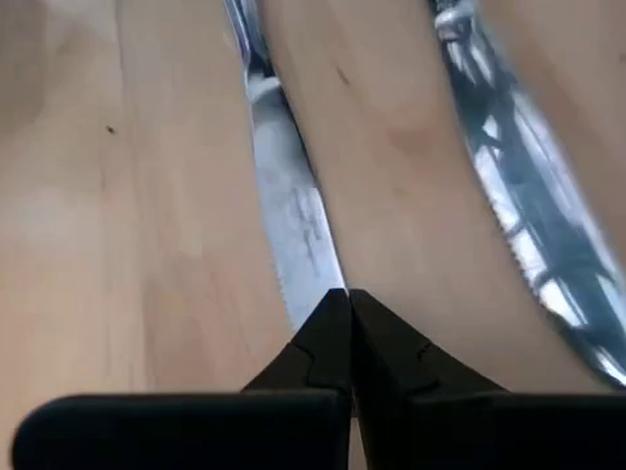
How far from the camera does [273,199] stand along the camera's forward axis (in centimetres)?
12.9

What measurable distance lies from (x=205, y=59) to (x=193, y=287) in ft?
0.283

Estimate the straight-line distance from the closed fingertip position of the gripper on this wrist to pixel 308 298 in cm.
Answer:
1.2

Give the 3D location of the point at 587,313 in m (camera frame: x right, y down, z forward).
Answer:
(0.060, 0.017, 0.092)

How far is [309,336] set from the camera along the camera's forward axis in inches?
3.07

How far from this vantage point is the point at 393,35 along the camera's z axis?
0.131m

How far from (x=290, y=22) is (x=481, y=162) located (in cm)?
8.5

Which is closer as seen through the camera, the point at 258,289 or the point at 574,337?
the point at 574,337

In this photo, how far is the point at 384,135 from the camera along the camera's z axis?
0.123 metres

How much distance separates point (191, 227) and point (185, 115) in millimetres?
44

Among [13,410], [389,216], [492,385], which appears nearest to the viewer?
[492,385]

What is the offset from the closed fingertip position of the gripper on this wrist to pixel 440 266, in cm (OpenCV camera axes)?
(2.3, -1.2, -0.3)

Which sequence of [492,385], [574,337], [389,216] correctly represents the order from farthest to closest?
[389,216], [574,337], [492,385]

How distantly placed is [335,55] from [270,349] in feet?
0.308

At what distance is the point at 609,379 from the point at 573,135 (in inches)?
2.25

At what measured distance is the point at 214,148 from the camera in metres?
0.143

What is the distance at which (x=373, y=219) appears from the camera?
0.116 m

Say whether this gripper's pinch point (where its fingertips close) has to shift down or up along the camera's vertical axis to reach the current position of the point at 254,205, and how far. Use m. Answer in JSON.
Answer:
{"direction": "up", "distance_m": 0.029}

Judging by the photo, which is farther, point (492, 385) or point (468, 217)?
point (468, 217)

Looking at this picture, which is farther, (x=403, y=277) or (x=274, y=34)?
(x=274, y=34)

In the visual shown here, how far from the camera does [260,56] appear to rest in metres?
0.148

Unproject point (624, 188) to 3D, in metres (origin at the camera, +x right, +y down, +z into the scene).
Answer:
(0.072, -0.011, 0.097)

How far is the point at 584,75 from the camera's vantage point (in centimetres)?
10.7

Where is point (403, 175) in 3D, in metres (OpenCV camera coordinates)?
(0.025, -0.016, 0.117)

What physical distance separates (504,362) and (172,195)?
0.111m

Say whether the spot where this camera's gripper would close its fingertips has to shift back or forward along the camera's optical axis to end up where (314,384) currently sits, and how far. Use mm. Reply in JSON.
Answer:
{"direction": "back", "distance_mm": 49}

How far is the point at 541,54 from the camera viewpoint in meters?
0.112
